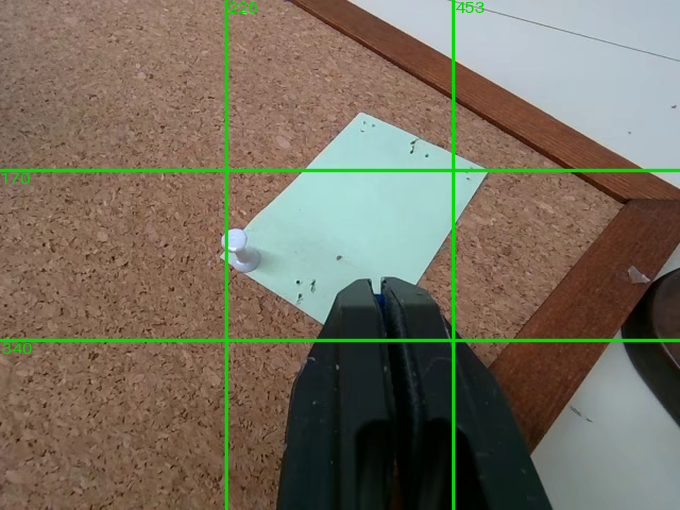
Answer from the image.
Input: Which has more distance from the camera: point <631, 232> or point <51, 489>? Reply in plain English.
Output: Point <631, 232> is more distant.
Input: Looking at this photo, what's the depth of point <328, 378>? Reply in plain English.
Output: It's roughly 67 mm from the lens.
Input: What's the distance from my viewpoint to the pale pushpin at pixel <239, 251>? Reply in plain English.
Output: The pale pushpin at pixel <239, 251> sits about 105 mm away.
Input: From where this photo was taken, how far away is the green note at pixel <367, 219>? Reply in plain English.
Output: I'd estimate 124 mm.
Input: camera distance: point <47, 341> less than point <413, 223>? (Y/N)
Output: Y
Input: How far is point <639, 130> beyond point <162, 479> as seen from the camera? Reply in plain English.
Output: About 76 mm further away.
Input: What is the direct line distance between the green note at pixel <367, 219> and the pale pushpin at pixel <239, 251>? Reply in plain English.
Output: That's roughly 40 mm.
